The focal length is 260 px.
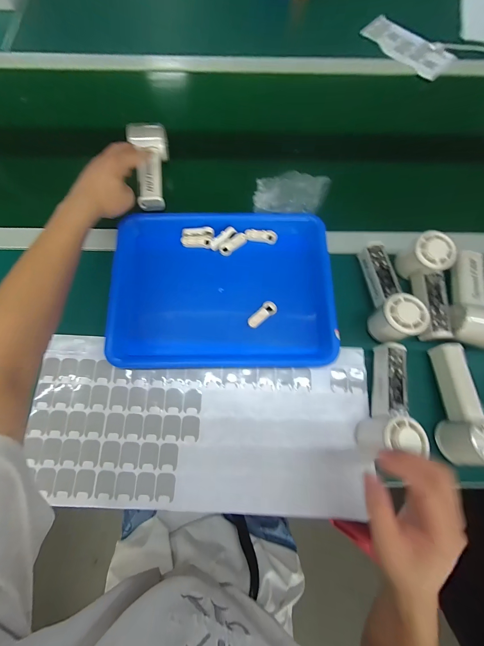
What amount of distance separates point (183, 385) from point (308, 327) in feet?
0.695

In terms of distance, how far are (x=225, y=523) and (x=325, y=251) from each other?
500 mm

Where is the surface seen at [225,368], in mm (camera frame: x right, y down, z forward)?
(-26, 69, 385)

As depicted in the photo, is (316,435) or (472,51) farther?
(472,51)

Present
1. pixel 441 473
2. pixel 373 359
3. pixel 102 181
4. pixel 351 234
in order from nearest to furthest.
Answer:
pixel 441 473 < pixel 102 181 < pixel 373 359 < pixel 351 234

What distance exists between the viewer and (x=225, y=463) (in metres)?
0.347

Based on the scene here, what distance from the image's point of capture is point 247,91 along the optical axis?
851 mm

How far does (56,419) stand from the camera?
1.142 ft

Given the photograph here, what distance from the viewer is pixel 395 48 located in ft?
2.056

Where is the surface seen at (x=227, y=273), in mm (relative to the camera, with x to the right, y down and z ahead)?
(-27, -82, 452)

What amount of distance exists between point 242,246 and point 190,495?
37.9cm

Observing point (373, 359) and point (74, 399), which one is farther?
point (373, 359)

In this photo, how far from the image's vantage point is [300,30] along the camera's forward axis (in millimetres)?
750

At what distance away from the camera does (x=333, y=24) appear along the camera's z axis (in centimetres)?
73.5

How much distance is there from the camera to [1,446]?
19.5 cm

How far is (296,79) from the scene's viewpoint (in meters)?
0.771

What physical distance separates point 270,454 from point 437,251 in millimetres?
373

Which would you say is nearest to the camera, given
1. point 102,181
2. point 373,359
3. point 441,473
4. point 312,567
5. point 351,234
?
point 441,473

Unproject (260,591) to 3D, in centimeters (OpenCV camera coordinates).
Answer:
(2.7, 41.9, 39.6)

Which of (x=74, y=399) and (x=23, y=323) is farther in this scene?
(x=74, y=399)

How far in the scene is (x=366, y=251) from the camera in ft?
1.399

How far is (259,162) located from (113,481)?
106.9 centimetres

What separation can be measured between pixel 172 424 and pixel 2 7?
99.7 centimetres
